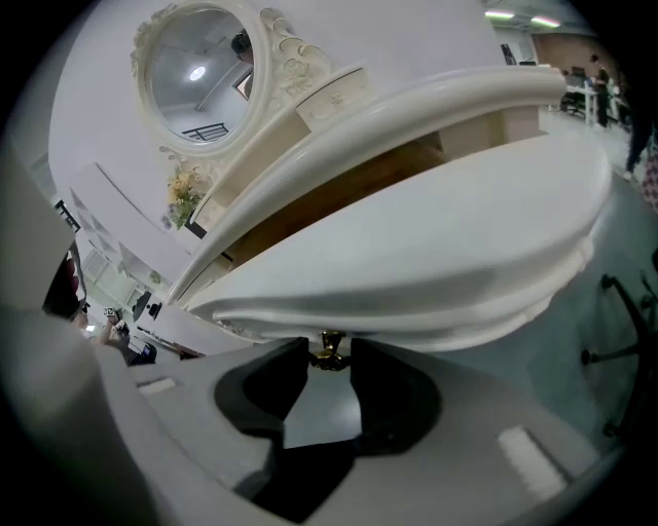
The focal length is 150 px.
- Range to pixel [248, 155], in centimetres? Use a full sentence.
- The distance from the camera to pixel [248, 155] is 35.5 cm.
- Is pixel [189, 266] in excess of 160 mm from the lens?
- yes
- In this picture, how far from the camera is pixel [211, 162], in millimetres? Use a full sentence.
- Pixel [211, 162] is at a depth of 438 mm.
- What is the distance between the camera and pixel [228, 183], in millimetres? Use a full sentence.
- The distance from the camera to pixel [228, 183] is 434 mm.
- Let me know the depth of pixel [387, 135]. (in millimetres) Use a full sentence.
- Pixel [387, 135] lies at roughly 66 mm from the camera.
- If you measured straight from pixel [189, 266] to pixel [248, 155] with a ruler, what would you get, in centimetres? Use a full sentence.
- The 3D distance between pixel [189, 266] and pixel [248, 155] comes to 33.5 cm.
